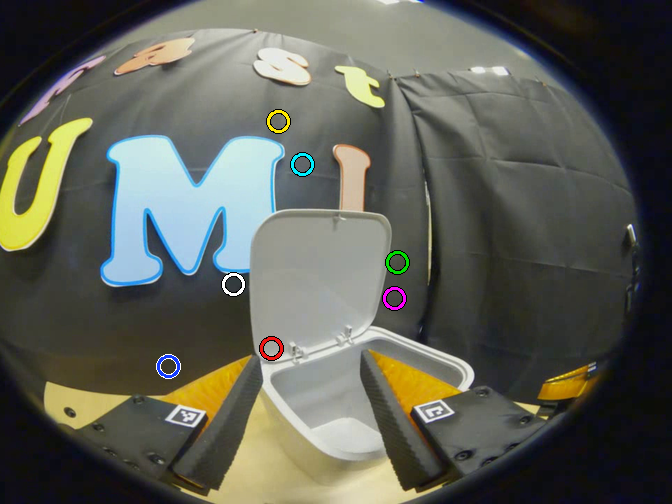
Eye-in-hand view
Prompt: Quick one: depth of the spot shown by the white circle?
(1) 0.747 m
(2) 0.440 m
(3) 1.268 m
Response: 2

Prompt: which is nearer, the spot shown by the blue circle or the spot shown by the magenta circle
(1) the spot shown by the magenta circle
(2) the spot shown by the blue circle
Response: 2

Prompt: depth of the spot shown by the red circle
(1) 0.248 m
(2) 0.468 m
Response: 1

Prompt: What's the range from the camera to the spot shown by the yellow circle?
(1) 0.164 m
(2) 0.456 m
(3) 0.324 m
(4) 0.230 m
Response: 2

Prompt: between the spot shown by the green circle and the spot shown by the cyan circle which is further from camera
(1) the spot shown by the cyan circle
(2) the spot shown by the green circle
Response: 2

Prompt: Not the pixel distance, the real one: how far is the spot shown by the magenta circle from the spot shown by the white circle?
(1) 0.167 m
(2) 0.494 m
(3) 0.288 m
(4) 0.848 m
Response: 2

